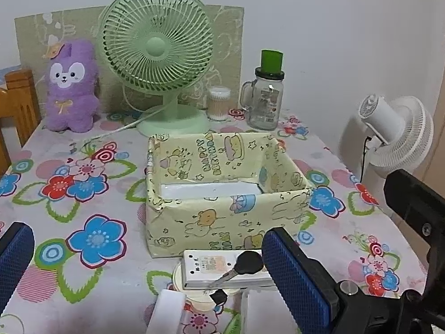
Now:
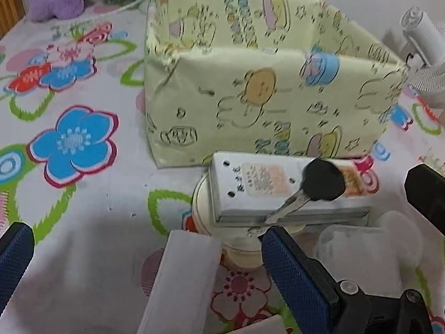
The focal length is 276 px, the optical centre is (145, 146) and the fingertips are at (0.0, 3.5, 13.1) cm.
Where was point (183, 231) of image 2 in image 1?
[168, 291]
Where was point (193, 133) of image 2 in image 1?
[172, 240]
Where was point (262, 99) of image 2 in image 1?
[209, 223]
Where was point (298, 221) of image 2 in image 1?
[232, 286]
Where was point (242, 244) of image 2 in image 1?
[200, 298]
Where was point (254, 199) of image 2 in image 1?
[205, 274]
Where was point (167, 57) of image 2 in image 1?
[159, 206]
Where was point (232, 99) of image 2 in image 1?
[192, 224]
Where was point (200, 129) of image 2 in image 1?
[176, 238]
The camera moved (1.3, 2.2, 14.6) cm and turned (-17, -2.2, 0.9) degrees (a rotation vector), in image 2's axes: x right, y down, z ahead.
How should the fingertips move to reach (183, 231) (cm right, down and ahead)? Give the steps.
Match in image 1: (168, 291)
Lens distortion: too large to triangulate
Depth by eye ~ 12.8 cm
Right of the camera ~ 1.8 cm
Down from the camera ~ 4.1 cm
From the fingertips = (right, down, depth) - fingertips = (1.8, 4.1, 12.8) - (0.0, 3.5, 13.1) = (1.8, 0.6, -0.3) cm
Between the fingers? yes
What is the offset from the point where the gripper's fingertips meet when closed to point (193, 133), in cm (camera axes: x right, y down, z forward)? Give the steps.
Match in image 1: (172, 240)
Lens distortion: too large to triangulate
Depth by eye ~ 17.2 cm
Right of the camera = (x - centre x) * depth / focal length = (193 - 145) * 17.2 / 276 = 3.0 cm
Down from the camera = (y - centre y) * depth / focal length = (133 - 146) * 17.2 / 276 = -0.8 cm
From the fingertips = (right, down, depth) - fingertips = (3.0, -0.8, 17.2) - (0.0, 3.5, 13.1) = (3.0, -4.3, 4.1) cm
Between the fingers? no
